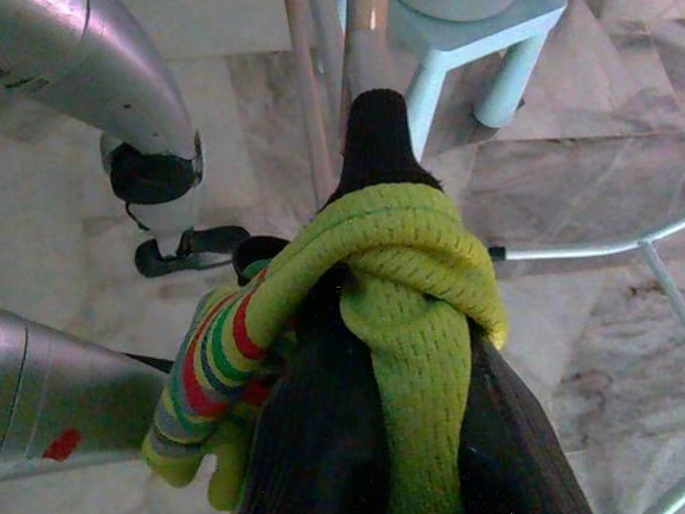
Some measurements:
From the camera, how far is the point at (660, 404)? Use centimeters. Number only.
79.8
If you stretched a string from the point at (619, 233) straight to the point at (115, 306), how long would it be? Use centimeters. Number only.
91.5
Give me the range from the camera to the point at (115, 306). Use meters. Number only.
0.753
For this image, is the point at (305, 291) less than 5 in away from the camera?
yes
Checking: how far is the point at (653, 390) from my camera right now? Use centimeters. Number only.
80.6
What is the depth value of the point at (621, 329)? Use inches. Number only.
33.2
